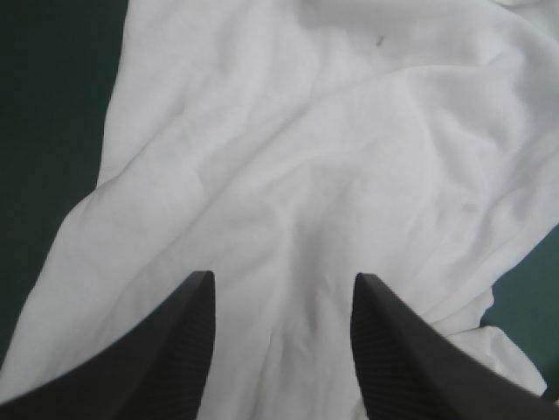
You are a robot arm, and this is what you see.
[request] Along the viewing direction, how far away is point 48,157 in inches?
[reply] 8.1 inches
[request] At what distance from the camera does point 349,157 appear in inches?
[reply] 7.6 inches
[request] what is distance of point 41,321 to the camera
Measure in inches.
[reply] 7.6 inches
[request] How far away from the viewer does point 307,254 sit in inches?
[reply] 7.5 inches
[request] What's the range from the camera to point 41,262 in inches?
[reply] 8.0 inches
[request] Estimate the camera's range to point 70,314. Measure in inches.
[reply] 7.8 inches
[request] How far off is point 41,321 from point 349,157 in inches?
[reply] 6.1 inches
